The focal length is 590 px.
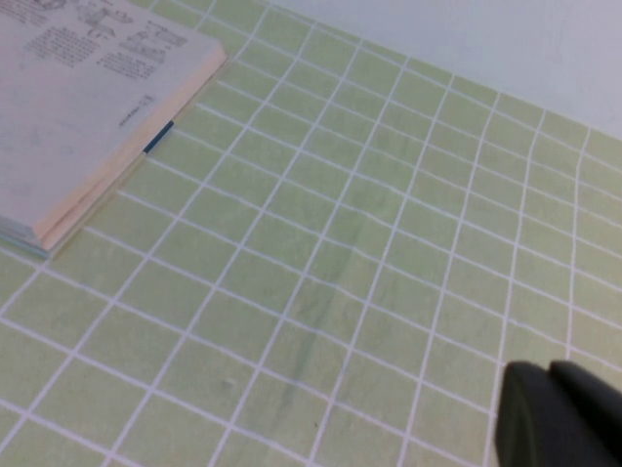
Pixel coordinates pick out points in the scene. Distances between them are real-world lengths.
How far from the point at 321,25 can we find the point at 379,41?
2.30 inches

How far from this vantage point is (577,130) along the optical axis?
58.0cm

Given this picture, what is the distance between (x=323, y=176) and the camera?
0.466 m

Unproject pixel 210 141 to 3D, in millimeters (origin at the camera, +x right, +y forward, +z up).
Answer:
(-78, 459, 71)

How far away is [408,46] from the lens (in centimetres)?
58.5

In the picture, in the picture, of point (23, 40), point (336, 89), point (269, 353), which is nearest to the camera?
point (269, 353)

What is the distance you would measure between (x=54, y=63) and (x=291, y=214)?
0.212 m

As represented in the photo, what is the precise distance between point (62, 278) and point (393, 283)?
21.3cm

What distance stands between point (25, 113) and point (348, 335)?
26.5cm

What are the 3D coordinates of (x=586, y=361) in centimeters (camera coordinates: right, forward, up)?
(18.8, 40.8, -8.8)

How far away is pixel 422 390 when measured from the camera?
0.362 meters

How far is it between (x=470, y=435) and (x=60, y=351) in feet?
0.782

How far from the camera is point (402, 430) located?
341mm

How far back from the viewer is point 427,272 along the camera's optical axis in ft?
1.397

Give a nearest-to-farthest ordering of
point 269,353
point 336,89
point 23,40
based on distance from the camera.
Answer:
point 269,353 < point 23,40 < point 336,89

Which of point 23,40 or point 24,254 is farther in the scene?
point 23,40

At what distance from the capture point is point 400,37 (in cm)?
58.1

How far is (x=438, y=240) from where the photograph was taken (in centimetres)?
45.0

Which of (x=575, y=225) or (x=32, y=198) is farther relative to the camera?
(x=575, y=225)

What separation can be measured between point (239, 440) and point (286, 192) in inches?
7.56

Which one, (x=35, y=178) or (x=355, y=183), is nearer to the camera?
(x=35, y=178)

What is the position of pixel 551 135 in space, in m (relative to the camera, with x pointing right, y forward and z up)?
(0.227, 0.569, 0.093)

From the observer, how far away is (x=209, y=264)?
38.4 centimetres
